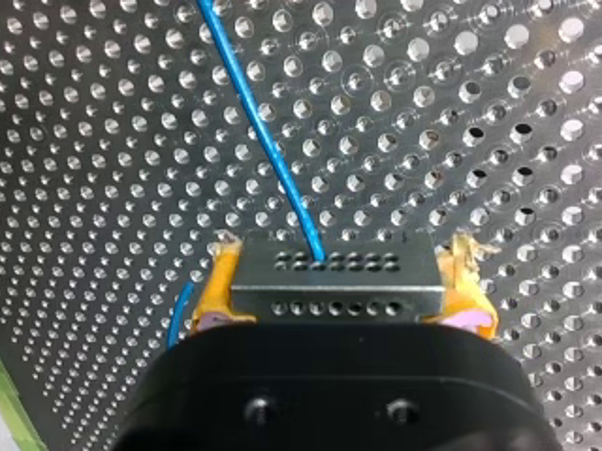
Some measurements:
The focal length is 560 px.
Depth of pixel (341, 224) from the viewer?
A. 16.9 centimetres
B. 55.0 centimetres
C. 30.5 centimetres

C

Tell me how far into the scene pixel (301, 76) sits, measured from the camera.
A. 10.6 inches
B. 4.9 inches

A

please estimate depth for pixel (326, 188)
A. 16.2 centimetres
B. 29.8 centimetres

B

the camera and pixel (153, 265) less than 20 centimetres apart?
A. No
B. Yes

A

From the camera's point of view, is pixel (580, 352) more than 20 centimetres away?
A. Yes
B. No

A

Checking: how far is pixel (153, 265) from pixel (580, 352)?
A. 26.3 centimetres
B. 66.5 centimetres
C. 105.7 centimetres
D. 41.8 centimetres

A

